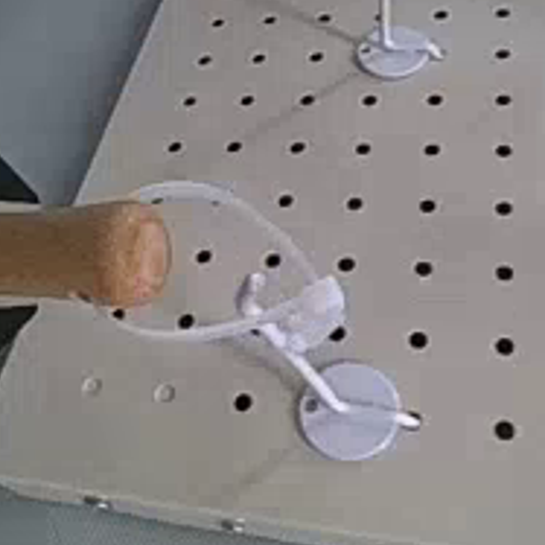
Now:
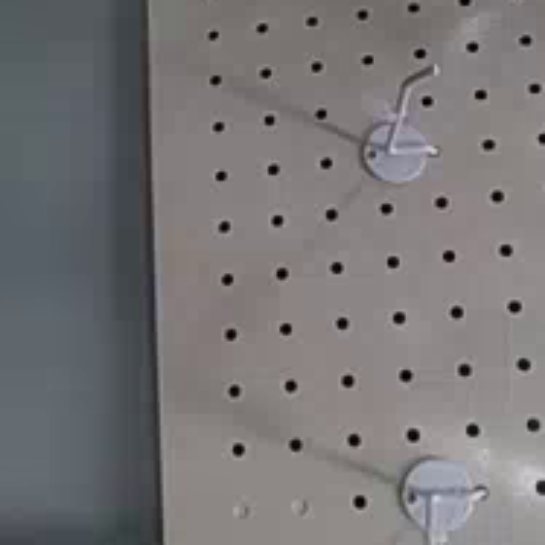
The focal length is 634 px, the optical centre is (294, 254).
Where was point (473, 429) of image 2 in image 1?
[419, 339]
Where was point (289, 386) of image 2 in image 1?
[202, 256]
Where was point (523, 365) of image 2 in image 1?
[503, 274]
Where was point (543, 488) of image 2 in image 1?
[504, 431]
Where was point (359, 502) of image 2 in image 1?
[242, 403]
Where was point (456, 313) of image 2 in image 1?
[426, 207]
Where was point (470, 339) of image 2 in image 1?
[439, 236]
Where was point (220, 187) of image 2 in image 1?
[199, 69]
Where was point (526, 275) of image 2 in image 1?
[524, 178]
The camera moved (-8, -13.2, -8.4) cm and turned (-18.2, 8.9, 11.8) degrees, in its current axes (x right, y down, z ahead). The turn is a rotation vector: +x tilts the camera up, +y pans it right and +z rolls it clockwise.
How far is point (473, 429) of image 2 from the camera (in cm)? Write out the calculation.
Match in image 1: (419, 339)
Lens distortion: small
Corrected for the turn = (419, 339) rotated by (18.2, -8.9, -11.8) degrees = (314, 120)
Shift in y = 120 − 429 = -309 px
Pixels from centre = 120 − 254 = -134 px
Depth = (focal length × move down − pixels from centre × move ahead) ÷ shift = (634 × (-13.2) − (-134) × (-8.4)) ÷ (-309) = (-8368.8 − 1125.6) ÷ (-309) = -9494.4 ÷ (-309) = 30.7 cm
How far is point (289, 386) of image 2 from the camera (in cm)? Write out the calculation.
Match in image 1: (202, 256)
Lens distortion: small
Corrected for the turn = (202, 256) rotated by (18.2, -8.9, -11.8) degrees = (72, 77)
Shift in y = 77 − 386 = -309 px
Pixels from centre = 77 − 254 = -177 px
Depth = (focal length × move down − pixels from centre × move ahead) ÷ shift = (634 × (-13.2) − (-177) × (-8.4)) ÷ (-309) = (-8368.8 − 1486.8) ÷ (-309) = -9855.6 ÷ (-309) = 31.9 cm
